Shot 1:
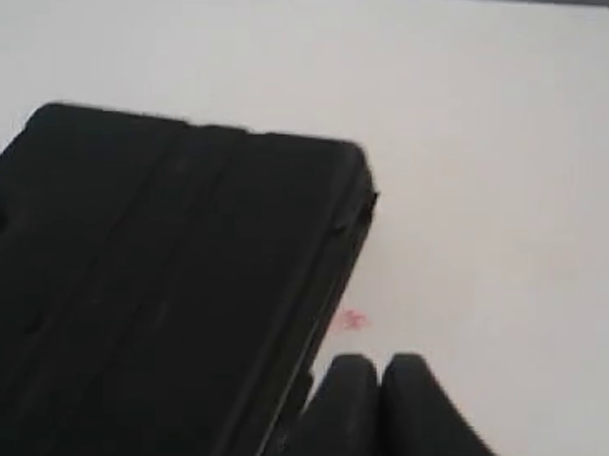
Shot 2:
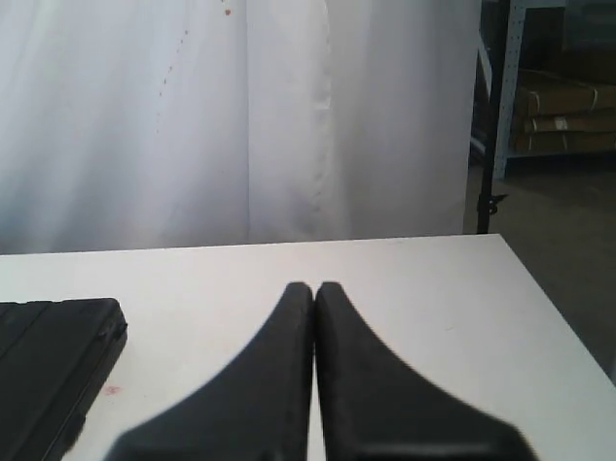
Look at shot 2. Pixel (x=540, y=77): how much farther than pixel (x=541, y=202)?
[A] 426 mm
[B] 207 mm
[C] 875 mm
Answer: A
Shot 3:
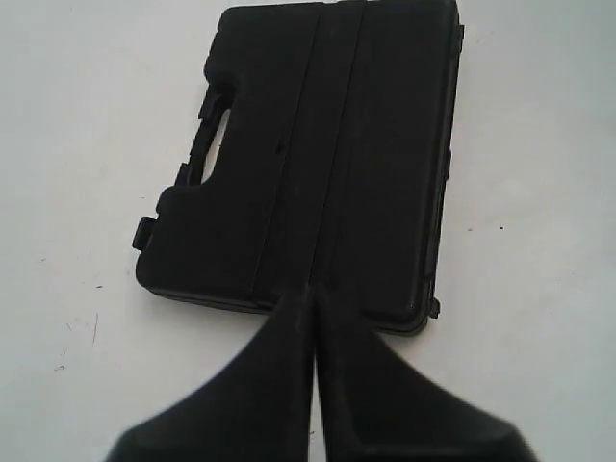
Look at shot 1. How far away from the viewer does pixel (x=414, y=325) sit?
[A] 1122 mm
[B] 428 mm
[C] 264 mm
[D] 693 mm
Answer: B
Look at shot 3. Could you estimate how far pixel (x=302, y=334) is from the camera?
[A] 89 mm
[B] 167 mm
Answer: A
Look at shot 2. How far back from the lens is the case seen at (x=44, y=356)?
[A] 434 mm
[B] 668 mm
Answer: A
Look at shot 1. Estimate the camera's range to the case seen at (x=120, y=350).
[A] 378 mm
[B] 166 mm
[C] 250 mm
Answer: A
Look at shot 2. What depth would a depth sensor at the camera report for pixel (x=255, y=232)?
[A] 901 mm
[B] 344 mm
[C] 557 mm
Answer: A
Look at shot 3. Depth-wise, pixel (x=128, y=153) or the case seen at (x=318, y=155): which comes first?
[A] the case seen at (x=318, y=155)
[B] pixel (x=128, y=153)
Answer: A
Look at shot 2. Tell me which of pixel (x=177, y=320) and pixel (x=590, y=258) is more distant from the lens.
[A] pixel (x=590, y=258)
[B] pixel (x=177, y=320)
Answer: A
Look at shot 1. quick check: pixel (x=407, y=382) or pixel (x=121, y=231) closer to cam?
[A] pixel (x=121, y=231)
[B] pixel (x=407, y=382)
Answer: B
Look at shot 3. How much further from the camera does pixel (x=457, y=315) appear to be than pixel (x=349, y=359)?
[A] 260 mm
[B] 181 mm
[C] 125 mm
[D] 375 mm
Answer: A
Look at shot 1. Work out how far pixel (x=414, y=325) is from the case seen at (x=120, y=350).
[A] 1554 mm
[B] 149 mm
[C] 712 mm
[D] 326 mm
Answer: B
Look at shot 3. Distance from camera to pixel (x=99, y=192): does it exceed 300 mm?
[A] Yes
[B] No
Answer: A
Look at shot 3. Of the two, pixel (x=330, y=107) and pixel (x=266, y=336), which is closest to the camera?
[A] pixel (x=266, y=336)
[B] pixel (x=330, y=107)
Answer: A
